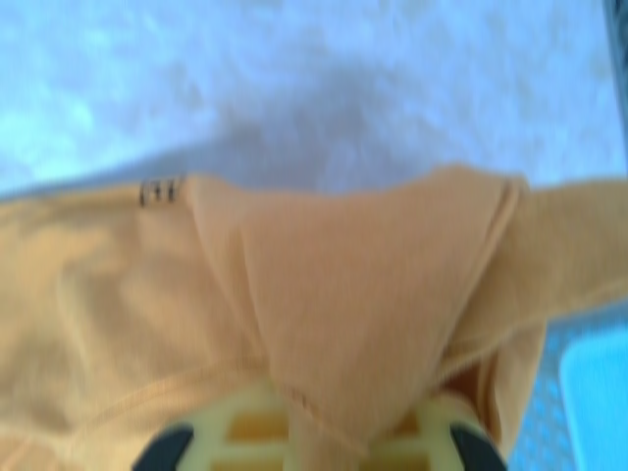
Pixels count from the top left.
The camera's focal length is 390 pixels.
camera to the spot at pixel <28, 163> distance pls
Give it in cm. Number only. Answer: 25.0
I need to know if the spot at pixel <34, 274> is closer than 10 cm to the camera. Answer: No.
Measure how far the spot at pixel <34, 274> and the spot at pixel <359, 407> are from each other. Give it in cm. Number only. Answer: 22.9
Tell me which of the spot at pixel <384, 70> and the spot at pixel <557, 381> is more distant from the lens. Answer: spot at pixel <384, 70>
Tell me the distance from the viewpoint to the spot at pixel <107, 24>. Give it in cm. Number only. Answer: 27.0
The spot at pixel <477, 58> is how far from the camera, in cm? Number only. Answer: 32.1
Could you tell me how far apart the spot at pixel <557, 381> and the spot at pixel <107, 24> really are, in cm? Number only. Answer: 37.0
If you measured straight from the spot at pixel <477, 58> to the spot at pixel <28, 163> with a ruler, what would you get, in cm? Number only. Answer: 34.7
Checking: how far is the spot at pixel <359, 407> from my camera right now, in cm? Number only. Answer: 6.6
